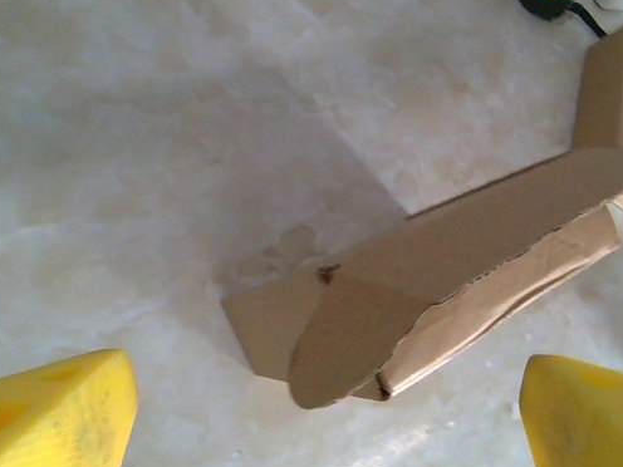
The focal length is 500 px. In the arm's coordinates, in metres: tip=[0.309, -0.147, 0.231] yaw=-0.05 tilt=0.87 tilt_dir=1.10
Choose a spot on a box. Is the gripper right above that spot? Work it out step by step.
Box: at (364, 322)
Where the gripper would land: (161, 362)
Error right in the picture ≈ 0.031 m
Error up in the picture ≈ 0.014 m
Picture right, in the arm's axes = (cos(yaw), sin(yaw)) = (cos(-0.05), sin(-0.05)) = (0.999, -0.050)
Picture up, in the arm's axes = (-sin(yaw), cos(yaw)) = (0.050, 0.999)
Move = error right × picture right + error up × picture up = 0.031 × (0.999, -0.050) + 0.014 × (0.050, 0.999) = (0.032, 0.012) m
New position = tip + move = (0.309, -0.147) + (0.032, 0.012) = (0.341, -0.135) m
Distance to move = √(0.032² + 0.012²) = 0.034 m
Lined up (within 0.02 m)? 0.034 ≥ 0.02, so no
